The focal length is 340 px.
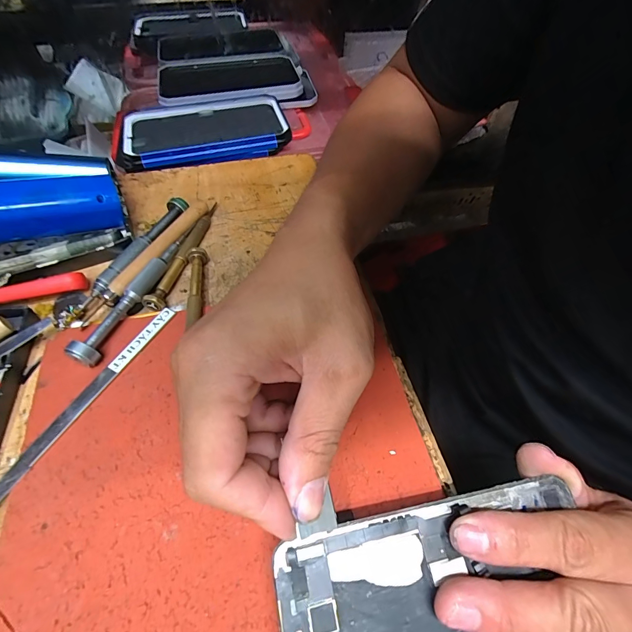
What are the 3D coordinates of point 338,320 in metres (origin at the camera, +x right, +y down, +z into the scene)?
(0.009, 0.002, 0.141)

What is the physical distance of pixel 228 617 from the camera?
142 mm

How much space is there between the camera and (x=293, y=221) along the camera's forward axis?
177 millimetres

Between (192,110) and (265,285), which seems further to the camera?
(192,110)

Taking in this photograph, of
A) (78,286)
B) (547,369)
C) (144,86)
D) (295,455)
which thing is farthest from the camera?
(144,86)

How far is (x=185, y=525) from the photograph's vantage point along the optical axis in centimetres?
15.9

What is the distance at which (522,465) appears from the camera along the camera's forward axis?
0.554 ft

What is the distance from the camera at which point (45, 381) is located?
19.2cm

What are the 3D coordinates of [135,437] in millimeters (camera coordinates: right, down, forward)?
(-95, 63, 179)

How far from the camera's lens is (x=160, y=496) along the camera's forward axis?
16.5cm

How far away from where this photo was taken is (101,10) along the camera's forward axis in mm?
524

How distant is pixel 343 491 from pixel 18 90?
77.6 centimetres

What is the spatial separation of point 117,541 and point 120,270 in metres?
0.160

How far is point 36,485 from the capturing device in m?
0.164

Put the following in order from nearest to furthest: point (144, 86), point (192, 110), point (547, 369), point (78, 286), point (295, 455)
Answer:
point (295, 455)
point (78, 286)
point (547, 369)
point (192, 110)
point (144, 86)

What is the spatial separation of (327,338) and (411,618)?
11.5cm

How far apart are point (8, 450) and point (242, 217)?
21.1 centimetres

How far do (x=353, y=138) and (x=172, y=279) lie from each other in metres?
0.164

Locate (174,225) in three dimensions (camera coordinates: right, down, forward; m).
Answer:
(-0.106, -0.068, 0.255)

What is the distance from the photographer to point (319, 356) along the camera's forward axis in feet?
0.455

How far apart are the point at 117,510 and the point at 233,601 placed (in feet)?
0.219

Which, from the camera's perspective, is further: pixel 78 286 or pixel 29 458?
pixel 78 286
